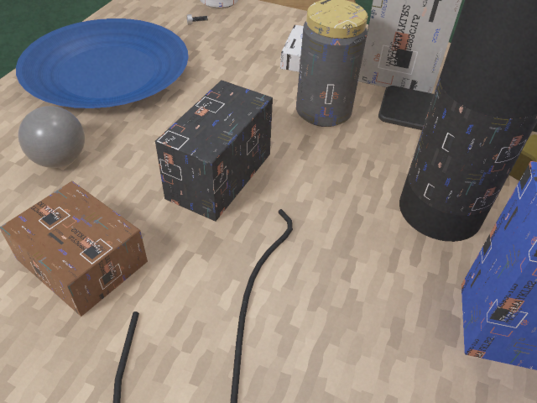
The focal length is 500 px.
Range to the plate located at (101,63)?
The camera depth at the plate located at (101,63) is 702 millimeters.

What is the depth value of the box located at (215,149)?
The range from the camera to the box located at (215,149) is 468 millimeters.

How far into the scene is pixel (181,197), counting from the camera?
Looking through the camera, pixel (181,197) is about 515 millimeters away.

